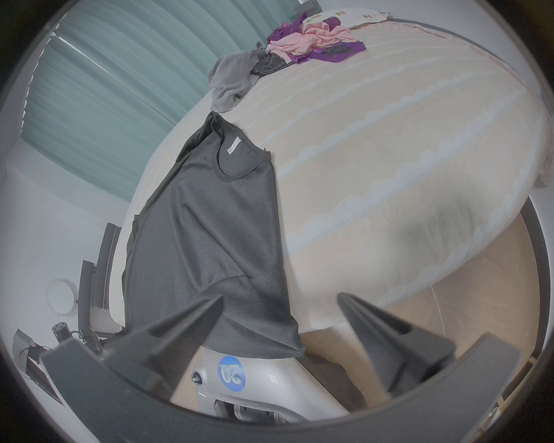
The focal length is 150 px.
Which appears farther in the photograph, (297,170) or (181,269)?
(181,269)

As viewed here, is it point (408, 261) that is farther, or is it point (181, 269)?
point (181, 269)

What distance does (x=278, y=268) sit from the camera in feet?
0.40

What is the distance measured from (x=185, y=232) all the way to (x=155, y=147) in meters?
1.96

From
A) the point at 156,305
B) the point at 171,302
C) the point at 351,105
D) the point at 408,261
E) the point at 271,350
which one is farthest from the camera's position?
the point at 156,305

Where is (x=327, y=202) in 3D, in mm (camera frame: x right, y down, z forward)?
(42, -16, 120)

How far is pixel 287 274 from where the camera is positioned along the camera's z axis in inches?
4.69

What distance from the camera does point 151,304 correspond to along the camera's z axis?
0.21m

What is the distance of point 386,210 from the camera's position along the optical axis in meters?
0.10

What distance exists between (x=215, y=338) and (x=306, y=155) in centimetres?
22.6

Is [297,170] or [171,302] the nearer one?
[297,170]

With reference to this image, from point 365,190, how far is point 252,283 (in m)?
0.12

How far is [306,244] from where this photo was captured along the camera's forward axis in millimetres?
118

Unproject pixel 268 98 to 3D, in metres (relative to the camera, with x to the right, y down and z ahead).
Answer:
(-0.017, -0.255, 0.255)

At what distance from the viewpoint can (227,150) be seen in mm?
237

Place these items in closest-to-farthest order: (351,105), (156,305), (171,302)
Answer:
(351,105) < (171,302) < (156,305)

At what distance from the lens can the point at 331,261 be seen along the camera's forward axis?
106 millimetres

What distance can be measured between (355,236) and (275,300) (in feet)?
0.27

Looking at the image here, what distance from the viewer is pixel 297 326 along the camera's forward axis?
4.23 inches

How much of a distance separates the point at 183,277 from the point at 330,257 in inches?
7.75

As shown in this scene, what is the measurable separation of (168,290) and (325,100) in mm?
375

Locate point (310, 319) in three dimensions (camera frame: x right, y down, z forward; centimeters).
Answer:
(2.8, 8.0, 10.9)

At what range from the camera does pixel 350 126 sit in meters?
0.13
